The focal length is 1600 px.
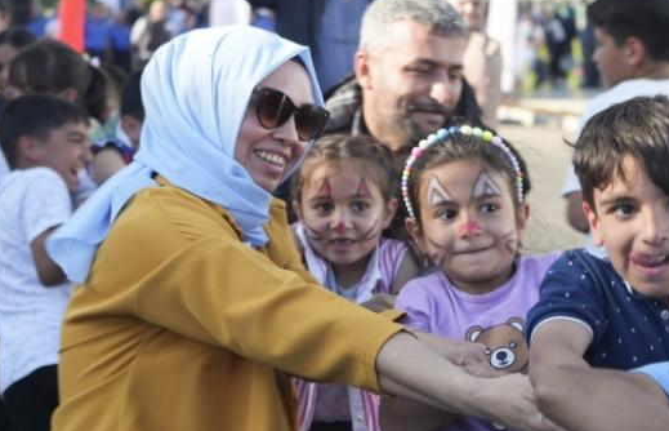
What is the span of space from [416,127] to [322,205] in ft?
2.26

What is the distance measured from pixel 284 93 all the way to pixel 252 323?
1.60ft

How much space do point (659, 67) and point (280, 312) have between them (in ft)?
11.0

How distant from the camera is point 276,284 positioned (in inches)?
104

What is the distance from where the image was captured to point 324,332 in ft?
8.45

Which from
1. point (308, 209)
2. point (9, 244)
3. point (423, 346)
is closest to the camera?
point (423, 346)

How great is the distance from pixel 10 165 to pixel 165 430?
317cm

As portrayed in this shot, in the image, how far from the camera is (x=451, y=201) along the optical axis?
134 inches

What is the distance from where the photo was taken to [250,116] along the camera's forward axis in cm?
288

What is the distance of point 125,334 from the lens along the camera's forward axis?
9.12 ft

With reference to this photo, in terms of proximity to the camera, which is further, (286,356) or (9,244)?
(9,244)

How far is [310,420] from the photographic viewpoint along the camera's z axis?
12.6 feet

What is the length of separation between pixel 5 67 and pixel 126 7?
3091 cm

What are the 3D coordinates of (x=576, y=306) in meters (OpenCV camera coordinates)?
(0.42, 0.16, 2.79)

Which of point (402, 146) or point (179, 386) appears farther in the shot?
point (402, 146)

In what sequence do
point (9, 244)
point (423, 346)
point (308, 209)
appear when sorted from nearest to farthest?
point (423, 346)
point (308, 209)
point (9, 244)

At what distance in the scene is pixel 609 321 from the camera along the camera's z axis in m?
2.87

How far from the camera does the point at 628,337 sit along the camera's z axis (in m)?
2.89

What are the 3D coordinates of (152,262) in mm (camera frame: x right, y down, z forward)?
(-305, 79, 2704)

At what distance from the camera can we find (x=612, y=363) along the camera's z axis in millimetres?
2883

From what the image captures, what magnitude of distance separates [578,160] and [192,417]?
967 millimetres

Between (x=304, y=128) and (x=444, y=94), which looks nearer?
(x=304, y=128)

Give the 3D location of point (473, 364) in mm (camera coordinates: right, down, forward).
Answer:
(230, 245, 2635)
